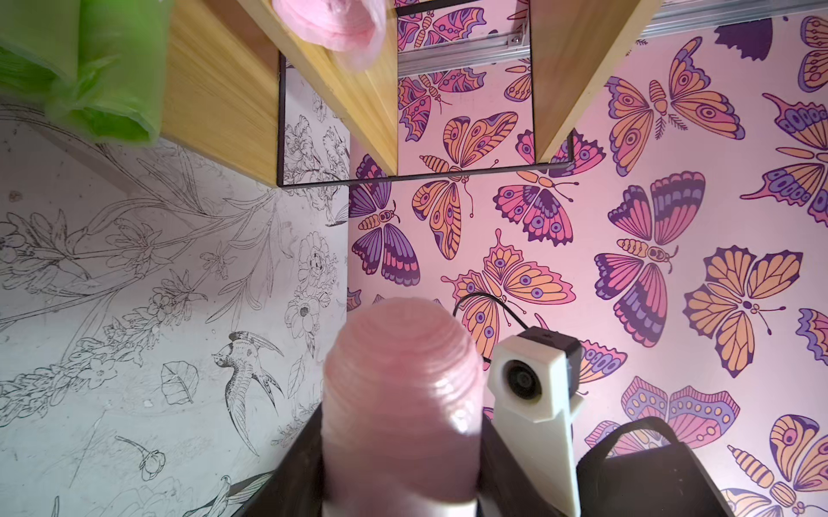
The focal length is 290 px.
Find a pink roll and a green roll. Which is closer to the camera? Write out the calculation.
Pink roll: at (435, 403), depth ~ 6.5 cm
Green roll: at (110, 104), depth ~ 16.9 cm
Depths: 6.5 < 16.9
Answer: pink roll
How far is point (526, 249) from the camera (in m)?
0.61
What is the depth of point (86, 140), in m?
0.20
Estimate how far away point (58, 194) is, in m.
0.19
